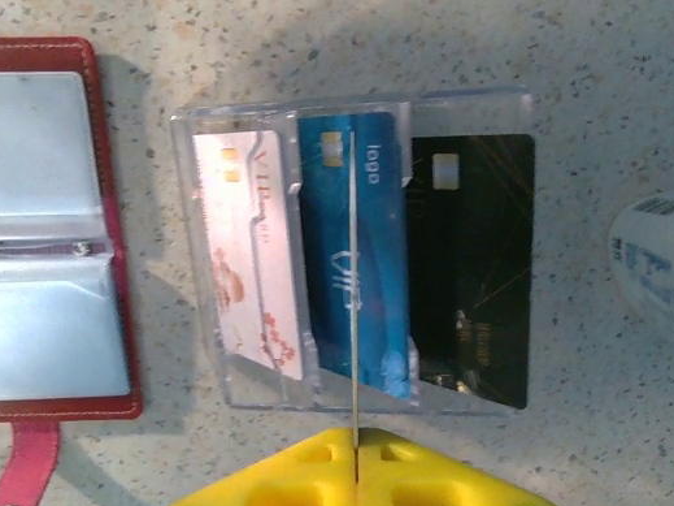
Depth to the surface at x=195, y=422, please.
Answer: About 9.2 in from the camera.
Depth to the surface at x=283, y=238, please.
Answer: About 6.7 in from the camera.
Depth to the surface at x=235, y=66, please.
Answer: About 7.7 in from the camera.
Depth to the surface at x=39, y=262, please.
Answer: About 8.0 in from the camera.
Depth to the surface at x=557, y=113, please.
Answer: About 7.8 in from the camera.
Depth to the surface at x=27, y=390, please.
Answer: About 8.7 in from the camera.
